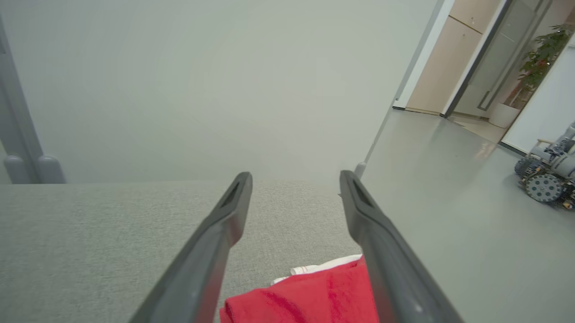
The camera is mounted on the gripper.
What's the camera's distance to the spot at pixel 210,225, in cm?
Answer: 7.5 cm.
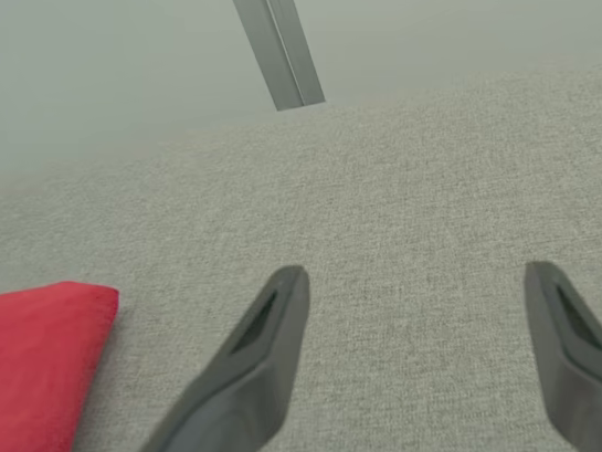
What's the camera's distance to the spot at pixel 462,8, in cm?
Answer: 64.1 cm.
